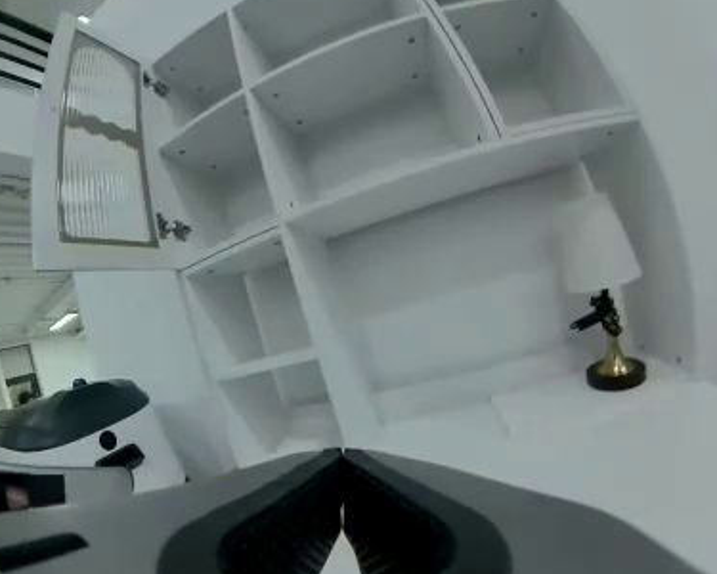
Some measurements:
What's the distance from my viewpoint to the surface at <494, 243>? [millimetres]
Looks like 682 millimetres.

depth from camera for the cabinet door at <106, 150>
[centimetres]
Looks like 45.6 centimetres.

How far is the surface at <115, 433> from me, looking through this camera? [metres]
0.591 metres or so.

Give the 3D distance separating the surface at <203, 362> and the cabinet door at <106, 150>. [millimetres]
~508 millimetres

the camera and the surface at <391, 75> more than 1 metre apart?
no

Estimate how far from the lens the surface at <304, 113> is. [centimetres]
That's 69.2 centimetres.

